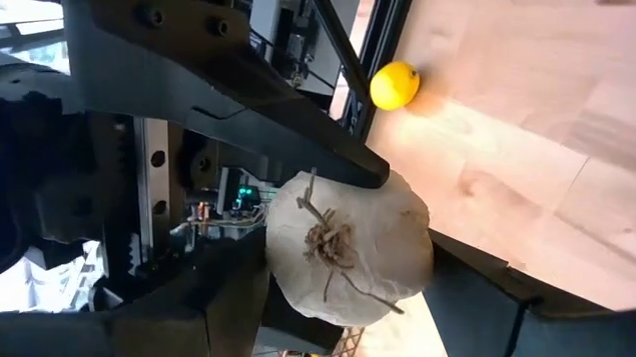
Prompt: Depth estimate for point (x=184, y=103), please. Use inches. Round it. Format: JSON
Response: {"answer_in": 3}

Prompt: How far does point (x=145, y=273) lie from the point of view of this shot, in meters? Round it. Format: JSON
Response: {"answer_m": 0.13}

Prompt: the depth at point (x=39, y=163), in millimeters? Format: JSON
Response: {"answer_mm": 109}

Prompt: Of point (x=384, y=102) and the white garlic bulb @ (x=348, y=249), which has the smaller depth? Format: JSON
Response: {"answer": "white garlic bulb @ (x=348, y=249)"}

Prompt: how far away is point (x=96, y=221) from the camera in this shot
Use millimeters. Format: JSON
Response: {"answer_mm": 120}

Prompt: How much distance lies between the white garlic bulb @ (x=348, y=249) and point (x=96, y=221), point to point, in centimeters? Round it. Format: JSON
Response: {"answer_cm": 10}

